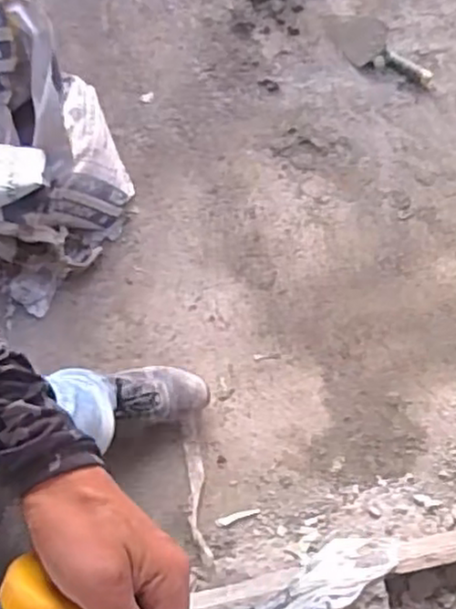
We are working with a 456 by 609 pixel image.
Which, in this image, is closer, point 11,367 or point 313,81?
point 11,367

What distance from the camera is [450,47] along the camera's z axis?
73.91 inches

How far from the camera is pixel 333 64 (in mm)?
1836

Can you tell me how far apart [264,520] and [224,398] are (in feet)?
0.922

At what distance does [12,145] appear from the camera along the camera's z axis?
1501 millimetres

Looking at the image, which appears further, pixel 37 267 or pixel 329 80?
pixel 329 80

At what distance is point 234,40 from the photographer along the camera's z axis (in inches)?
73.66

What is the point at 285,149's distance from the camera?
1747 millimetres

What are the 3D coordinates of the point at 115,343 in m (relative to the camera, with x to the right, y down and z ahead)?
(-0.258, 0.092, 1.559)

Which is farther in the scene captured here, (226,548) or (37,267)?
(37,267)

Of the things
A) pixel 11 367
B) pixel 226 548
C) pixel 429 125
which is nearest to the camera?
pixel 11 367

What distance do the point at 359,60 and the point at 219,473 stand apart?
112.9cm

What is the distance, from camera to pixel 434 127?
178.8cm

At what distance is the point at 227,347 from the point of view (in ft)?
5.104

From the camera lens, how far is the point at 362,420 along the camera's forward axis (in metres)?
1.481

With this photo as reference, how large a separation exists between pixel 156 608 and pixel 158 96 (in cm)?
164.9

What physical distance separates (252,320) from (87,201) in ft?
1.514

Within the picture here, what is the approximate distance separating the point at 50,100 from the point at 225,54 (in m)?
0.594

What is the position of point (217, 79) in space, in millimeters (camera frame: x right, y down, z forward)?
(-26, -577, 1834)

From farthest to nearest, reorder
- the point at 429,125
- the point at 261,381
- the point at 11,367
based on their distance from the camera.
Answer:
the point at 429,125 > the point at 261,381 > the point at 11,367

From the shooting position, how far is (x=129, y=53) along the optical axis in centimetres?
187.7

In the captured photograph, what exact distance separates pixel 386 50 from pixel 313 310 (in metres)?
0.754

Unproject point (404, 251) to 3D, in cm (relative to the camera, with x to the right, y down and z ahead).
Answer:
(42.3, -12.4, 164.2)
